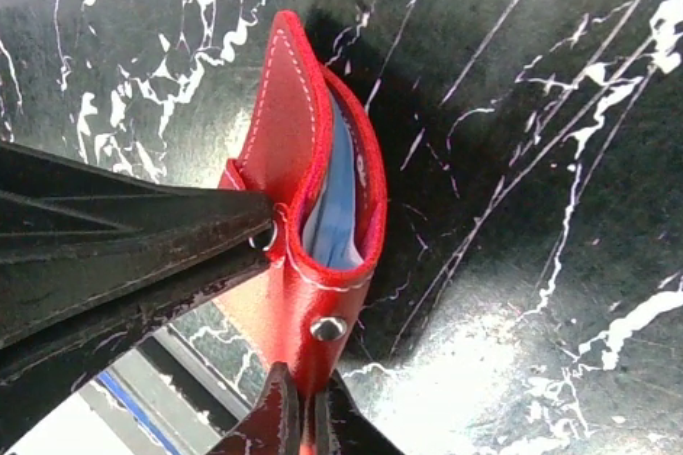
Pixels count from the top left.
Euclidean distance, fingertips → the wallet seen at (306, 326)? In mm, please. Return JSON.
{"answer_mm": 48}
